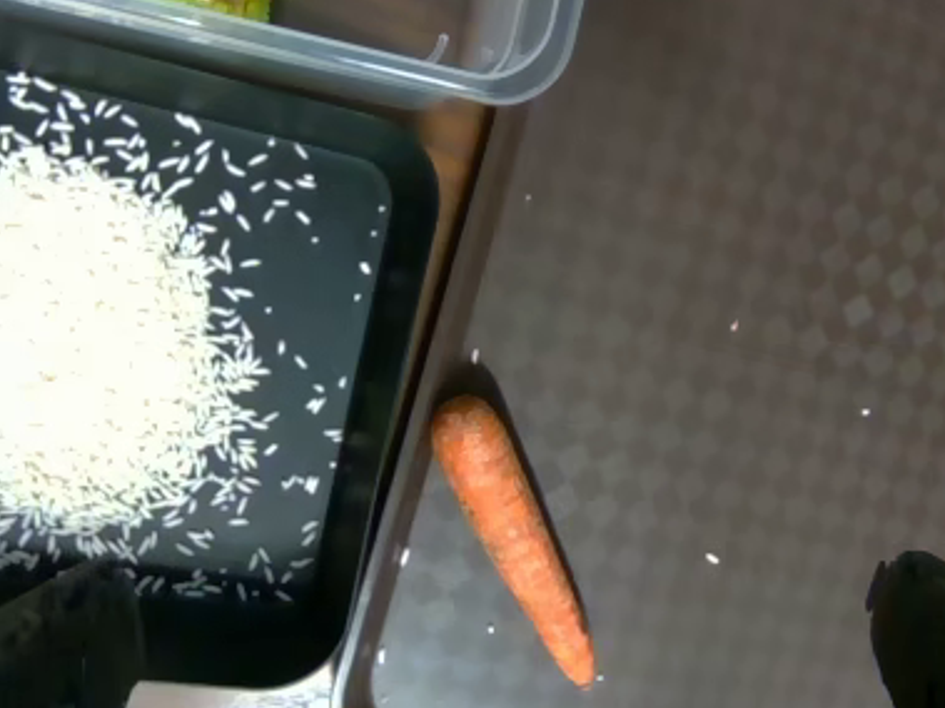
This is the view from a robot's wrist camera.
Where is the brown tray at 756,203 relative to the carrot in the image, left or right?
Right.
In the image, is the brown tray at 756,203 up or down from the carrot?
Up.
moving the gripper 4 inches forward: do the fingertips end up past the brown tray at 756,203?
No.
